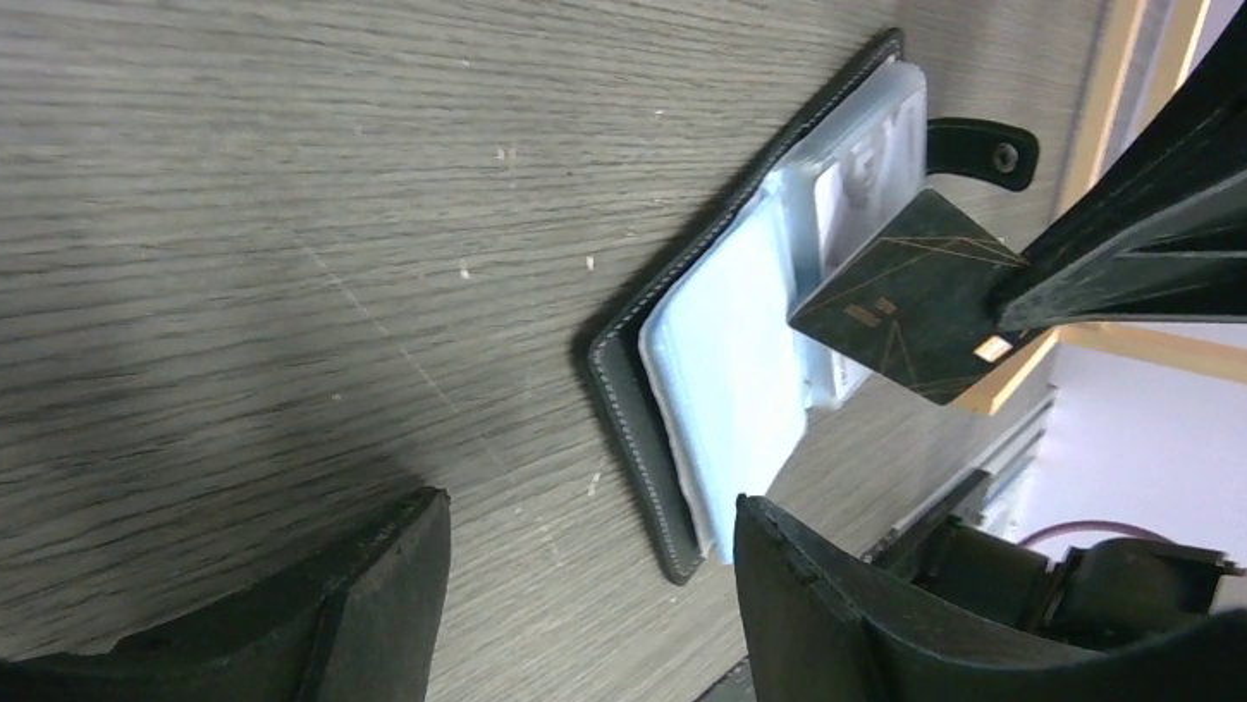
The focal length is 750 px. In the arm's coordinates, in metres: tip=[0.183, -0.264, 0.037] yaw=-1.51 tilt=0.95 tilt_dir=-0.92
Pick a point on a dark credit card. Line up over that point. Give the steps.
Dark credit card: at (902, 312)
Spot straight below the gripper: (507, 471)
Gap right in the image: about 0.128 m
Gap up in the image: about 0.017 m
Image right, in the arm's axes = (cos(yaw), sin(yaw)) = (cos(-1.51), sin(-1.51)) = (0.061, -0.998)
Image up, in the arm's axes = (-sin(yaw), cos(yaw)) = (0.998, 0.061)
Move = gap right * image right + gap up * image up = 0.128 * (0.061, -0.998) + 0.017 * (0.998, 0.061) = (0.025, -0.127) m
Goal = tip + move = (0.183, -0.264) + (0.025, -0.127) = (0.208, -0.391) m
Distance to move = sqrt(0.025^2 + (-0.127)^2) = 0.129 m
Lined up before the move (within 0.02 m)? 0.129 >= 0.02, so no
